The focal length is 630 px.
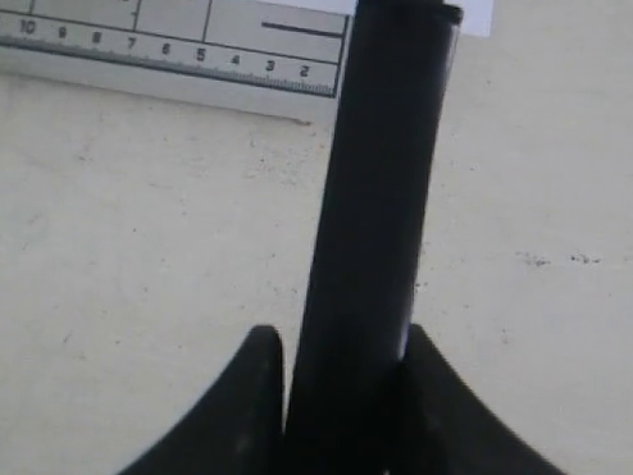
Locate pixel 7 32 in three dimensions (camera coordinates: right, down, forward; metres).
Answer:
(-0.090, -0.060, 0.186)

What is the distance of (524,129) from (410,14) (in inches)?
5.17

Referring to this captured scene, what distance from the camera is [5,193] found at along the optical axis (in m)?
0.22

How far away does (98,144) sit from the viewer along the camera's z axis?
216 mm

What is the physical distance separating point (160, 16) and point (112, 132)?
54 mm

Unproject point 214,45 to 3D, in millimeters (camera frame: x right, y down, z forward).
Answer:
(-28, -54, 175)

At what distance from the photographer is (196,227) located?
0.21 m

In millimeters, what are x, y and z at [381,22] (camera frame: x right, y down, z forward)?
(9, -31, 89)

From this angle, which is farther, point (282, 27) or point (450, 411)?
point (282, 27)

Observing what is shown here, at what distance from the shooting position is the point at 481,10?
8.17 inches

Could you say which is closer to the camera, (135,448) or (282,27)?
(282,27)

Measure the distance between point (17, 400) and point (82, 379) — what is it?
0.02 m

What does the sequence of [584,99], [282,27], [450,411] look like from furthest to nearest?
1. [584,99]
2. [282,27]
3. [450,411]

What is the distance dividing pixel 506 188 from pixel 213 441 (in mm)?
154

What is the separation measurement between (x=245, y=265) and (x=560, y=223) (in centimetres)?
10.6

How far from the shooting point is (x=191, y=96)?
0.21m

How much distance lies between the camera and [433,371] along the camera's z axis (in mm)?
99

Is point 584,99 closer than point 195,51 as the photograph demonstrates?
No

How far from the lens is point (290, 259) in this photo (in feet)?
0.70

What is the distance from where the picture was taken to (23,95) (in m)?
0.22

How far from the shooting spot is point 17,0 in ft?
0.58

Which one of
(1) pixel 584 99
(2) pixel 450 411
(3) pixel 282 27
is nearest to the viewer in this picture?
(2) pixel 450 411

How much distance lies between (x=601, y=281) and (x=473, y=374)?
2.05 inches
